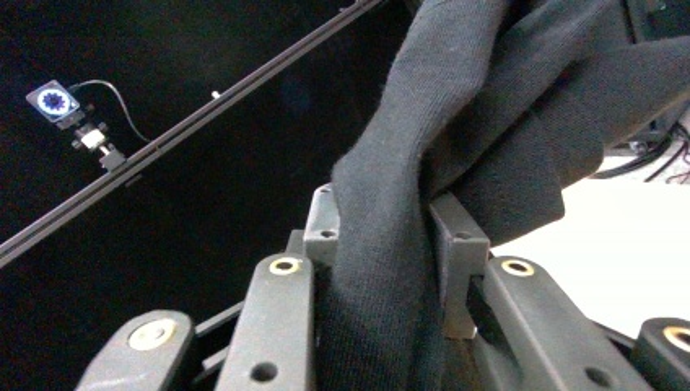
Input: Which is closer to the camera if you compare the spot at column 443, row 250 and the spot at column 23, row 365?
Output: the spot at column 443, row 250
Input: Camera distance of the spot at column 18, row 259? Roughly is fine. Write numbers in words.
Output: eight hundred twenty-six millimetres
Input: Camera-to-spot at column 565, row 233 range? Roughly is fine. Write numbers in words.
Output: three hundred eighty millimetres
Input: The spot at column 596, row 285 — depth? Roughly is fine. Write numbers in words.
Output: three hundred seventeen millimetres
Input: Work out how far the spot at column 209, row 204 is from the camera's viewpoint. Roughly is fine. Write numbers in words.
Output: one thousand fifteen millimetres
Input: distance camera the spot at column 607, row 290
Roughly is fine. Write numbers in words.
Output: three hundred eight millimetres
